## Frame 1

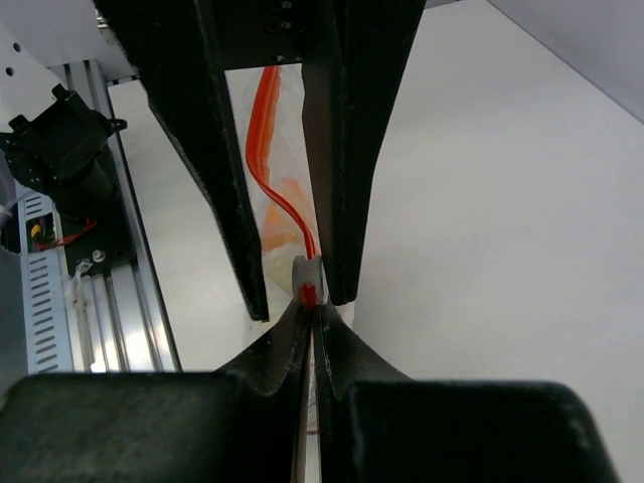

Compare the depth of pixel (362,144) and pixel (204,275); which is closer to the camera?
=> pixel (362,144)
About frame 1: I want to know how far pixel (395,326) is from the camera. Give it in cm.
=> 40.1 cm
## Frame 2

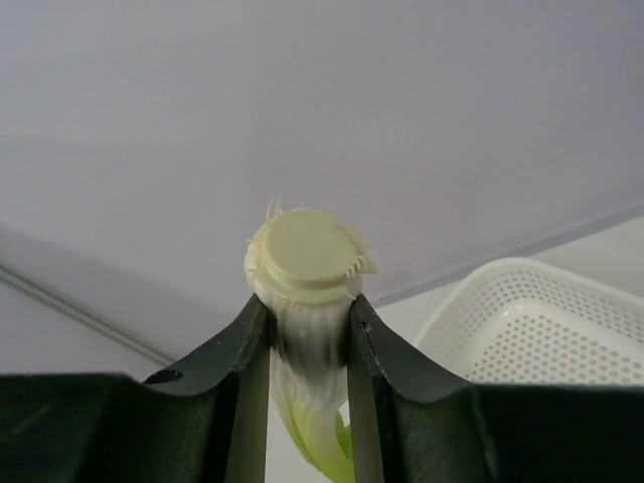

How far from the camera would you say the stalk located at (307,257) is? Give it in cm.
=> 12.5 cm
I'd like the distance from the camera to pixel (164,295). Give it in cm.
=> 82.5 cm
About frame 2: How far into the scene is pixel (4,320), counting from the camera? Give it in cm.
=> 81.0 cm
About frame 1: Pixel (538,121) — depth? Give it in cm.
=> 57.2 cm
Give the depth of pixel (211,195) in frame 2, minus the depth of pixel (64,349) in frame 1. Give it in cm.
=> 24.0 cm
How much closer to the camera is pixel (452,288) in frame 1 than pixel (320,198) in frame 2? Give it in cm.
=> 18.1 cm
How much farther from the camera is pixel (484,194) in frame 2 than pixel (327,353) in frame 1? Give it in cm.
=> 48.6 cm
